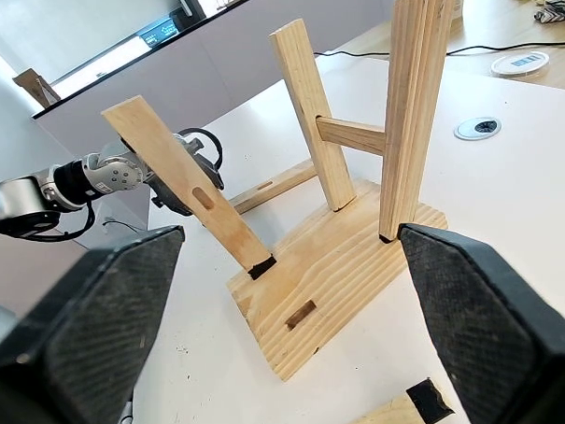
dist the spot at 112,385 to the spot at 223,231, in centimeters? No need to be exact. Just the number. 24
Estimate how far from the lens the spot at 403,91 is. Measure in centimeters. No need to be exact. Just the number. 19
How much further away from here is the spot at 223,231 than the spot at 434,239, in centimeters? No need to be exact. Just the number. 22
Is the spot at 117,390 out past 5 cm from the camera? yes
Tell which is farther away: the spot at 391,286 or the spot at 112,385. spot at 391,286
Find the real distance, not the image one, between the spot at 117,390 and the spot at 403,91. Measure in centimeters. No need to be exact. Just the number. 21
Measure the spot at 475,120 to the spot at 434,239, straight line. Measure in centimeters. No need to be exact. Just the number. 44
